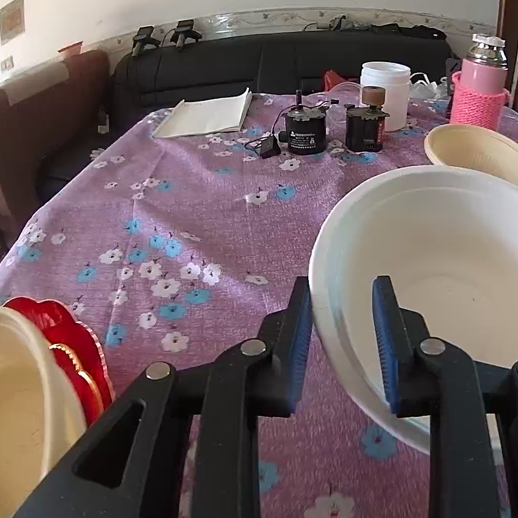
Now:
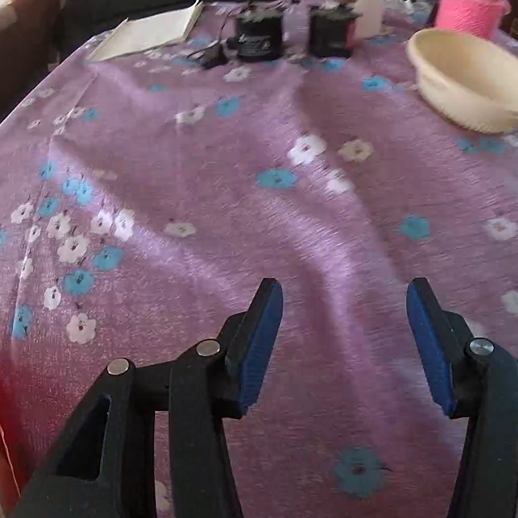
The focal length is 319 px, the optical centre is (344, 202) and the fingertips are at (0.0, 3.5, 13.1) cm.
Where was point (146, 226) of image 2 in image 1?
[231, 276]
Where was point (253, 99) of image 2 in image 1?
[306, 187]
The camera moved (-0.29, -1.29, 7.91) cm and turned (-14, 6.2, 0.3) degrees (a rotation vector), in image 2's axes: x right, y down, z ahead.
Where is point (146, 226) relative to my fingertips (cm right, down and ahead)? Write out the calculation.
Match in image 1: (231, 276)
Lens distortion: too large to triangulate
Depth ≈ 16.2 cm
Right of the camera ≈ -11.7 cm
Down from the camera ≈ 1.4 cm
From the fingertips = (right, down, depth) - fingertips = (-11.7, 1.4, 16.2) - (0.0, 3.5, 13.1) = (-11.7, -2.1, 3.1) cm
Is that point where the fingertips would close? no
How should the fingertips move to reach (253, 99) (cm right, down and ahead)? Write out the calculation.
Match in image 1: (306, 187)
Lens distortion: too large to triangulate
Depth ≈ 24.9 cm
Right of the camera ≈ -7.6 cm
Down from the camera ≈ -8.6 cm
From the fingertips = (right, down, depth) - fingertips = (-7.6, -8.6, 24.9) - (0.0, 3.5, 13.1) = (-7.6, -12.1, 11.8) cm
Is that point where the fingertips would close? no
